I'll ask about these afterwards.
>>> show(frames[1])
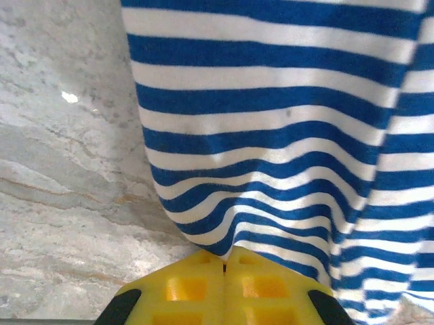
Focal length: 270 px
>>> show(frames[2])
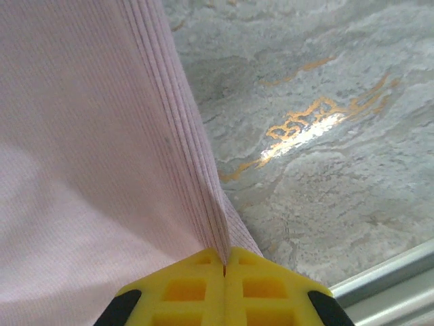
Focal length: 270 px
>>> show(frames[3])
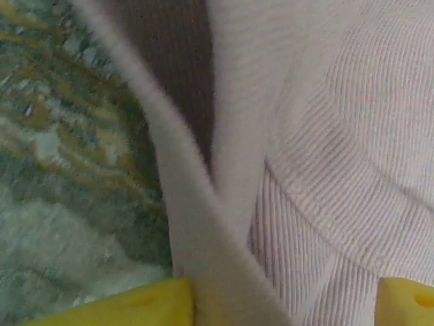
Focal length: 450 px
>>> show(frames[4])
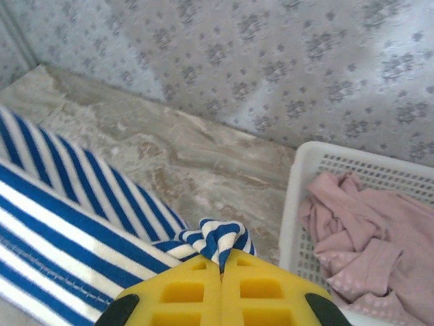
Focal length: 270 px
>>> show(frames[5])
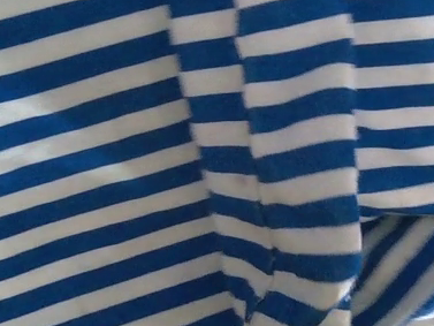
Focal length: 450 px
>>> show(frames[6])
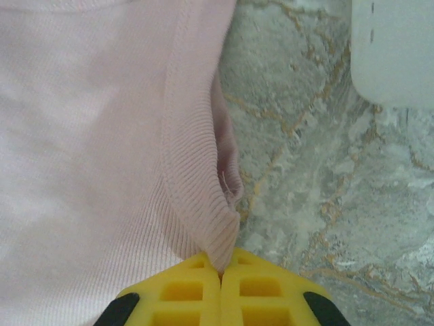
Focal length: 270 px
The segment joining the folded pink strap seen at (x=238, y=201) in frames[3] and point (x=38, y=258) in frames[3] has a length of 4.2 cm.
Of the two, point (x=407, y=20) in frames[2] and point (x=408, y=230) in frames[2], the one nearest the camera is point (x=407, y=20) in frames[2].
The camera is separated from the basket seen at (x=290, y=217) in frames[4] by 37.1 cm.
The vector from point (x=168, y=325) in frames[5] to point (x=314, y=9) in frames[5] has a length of 8.1 cm.
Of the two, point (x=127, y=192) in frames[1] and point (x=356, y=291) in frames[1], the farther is point (x=356, y=291) in frames[1].
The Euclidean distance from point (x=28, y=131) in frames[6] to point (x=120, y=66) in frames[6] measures 5.3 cm.
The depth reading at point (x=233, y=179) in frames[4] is 53.1 cm.
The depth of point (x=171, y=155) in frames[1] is 7.1 cm.
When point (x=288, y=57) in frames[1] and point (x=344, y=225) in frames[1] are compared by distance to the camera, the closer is point (x=288, y=57) in frames[1].
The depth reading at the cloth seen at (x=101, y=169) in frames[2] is 10.0 cm.
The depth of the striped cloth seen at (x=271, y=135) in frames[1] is 7.5 cm.
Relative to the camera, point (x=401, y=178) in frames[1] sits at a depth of 8.2 cm.
